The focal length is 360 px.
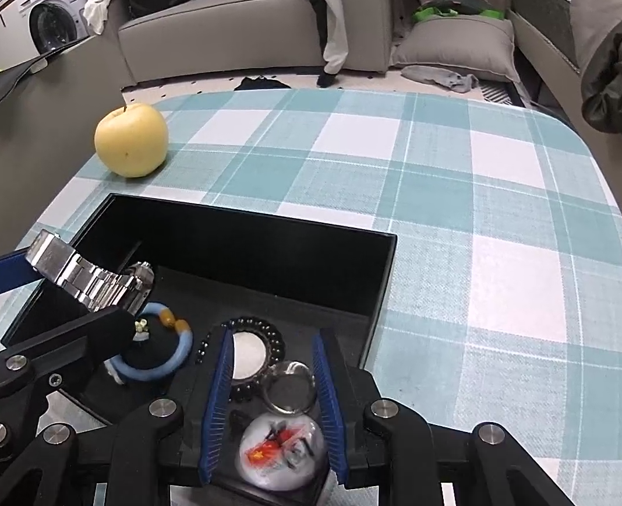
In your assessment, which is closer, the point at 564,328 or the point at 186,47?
the point at 564,328

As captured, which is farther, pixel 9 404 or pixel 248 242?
pixel 248 242

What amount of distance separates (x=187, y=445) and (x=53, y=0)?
2.304 metres

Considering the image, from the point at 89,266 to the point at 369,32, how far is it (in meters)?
1.238

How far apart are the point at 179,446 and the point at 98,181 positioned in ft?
1.192

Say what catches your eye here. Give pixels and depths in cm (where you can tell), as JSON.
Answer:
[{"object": "light blue bracelet", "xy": [162, 355]}, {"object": "table", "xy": [468, 204], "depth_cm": 26.2}, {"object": "yellow apple", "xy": [131, 141], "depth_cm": 28.6}, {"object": "black jewelry tray", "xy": [264, 245], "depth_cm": 18.5}, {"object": "black bead bracelet", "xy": [250, 326]}, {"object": "silver metal watch", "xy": [95, 280], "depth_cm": 13.7}]

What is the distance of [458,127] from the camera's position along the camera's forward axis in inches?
13.04

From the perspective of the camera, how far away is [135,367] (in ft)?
0.641

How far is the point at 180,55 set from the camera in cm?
127.5

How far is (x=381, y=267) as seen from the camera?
6.60 inches

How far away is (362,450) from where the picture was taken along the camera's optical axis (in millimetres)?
71

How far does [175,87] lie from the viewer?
1369mm

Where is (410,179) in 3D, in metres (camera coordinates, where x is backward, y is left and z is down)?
(-0.286, -0.084, -0.060)

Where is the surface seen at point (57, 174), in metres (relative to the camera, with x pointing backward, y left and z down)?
(-0.375, 0.327, -0.103)

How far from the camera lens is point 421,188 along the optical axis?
27.8 centimetres

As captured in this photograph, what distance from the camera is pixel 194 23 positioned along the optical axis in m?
1.135

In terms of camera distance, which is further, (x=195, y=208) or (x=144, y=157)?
(x=144, y=157)

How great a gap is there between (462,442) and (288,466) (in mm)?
107
